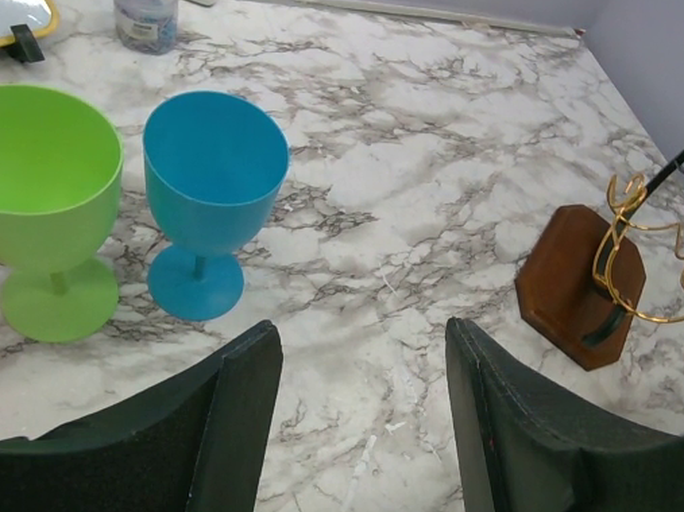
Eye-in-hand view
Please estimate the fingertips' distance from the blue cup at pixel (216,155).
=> 25 centimeters
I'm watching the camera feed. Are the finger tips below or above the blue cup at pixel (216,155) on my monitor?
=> below
